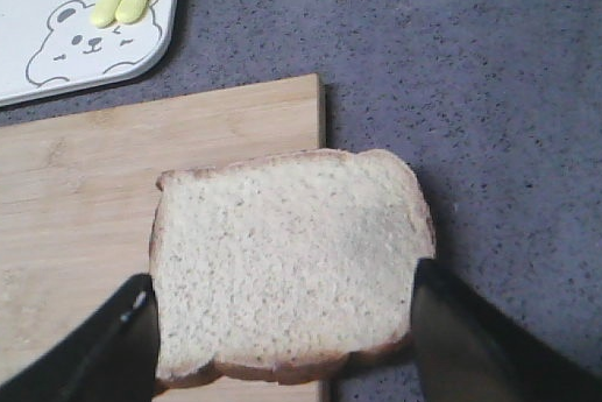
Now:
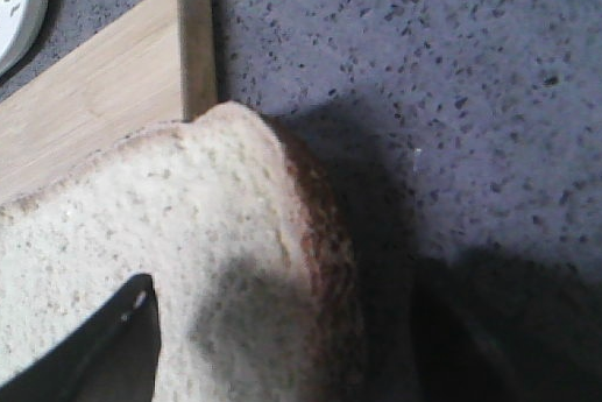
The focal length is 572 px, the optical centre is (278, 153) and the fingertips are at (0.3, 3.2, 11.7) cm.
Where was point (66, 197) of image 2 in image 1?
[244, 175]
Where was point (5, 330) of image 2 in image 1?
[175, 246]
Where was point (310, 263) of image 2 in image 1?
[430, 231]
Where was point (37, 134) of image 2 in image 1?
[174, 134]
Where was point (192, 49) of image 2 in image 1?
[321, 116]
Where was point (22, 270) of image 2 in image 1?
[195, 212]
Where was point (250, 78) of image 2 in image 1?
[350, 143]
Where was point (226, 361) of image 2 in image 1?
[374, 270]
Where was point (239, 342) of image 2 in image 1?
[383, 262]
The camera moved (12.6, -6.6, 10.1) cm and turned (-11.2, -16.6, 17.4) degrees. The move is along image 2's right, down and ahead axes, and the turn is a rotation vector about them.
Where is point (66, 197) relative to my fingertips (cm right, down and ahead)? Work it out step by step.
Match in image 1: (244, 175)
Lens distortion: small
Corrected for the turn = (244, 175) rotated by (11.2, 16.6, -17.4) degrees = (402, 46)
Parallax in x = 402 - 66 = 336 px
Pixels from centre = 402 - 278 = 124 px
Depth = (focal length * move right - pixels from centre * move ahead) / parallax = (572 * 12.6 - 124 * 10.1) / 336 = (7207.2 - 1252.4) / 336 = 5954.8 / 336 = 17.7 cm
Right of the camera = (x - centre x) * depth / focal length = (66 - 278) * 17.7 / 572 = -6.6 cm
Down from the camera = (y - centre y) * depth / focal length = (197 - 153) * 17.7 / 572 = 1.4 cm
From the fingertips = (right, down, depth) - fingertips = (-6.6, 1.4, 17.7) - (0.3, 3.2, 11.7) = (-6.9, -1.8, 6.0) cm
Between the fingers? no
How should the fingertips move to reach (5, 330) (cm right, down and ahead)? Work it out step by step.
Match in image 1: (175, 246)
Lens distortion: small
Corrected for the turn = (175, 246) rotated by (11.2, 16.6, -17.4) degrees = (355, 135)
Parallax in x = 355 - 5 = 350 px
Pixels from centre = 355 - 278 = 77 px
Depth = (focal length * move right - pixels from centre * move ahead) / parallax = (572 * 12.6 - 77 * 10.1) / 350 = (7207.2 - 777.7) / 350 = 6429.5 / 350 = 18.4 cm
Right of the camera = (x - centre x) * depth / focal length = (5 - 278) * 18.4 / 572 = -8.8 cm
Down from the camera = (y - centre y) * depth / focal length = (330 - 153) * 18.4 / 572 = 5.7 cm
From the fingertips = (right, down, depth) - fingertips = (-8.8, 5.7, 18.4) - (0.3, 3.2, 11.7) = (-9.1, 2.5, 6.7) cm
Between the fingers? no
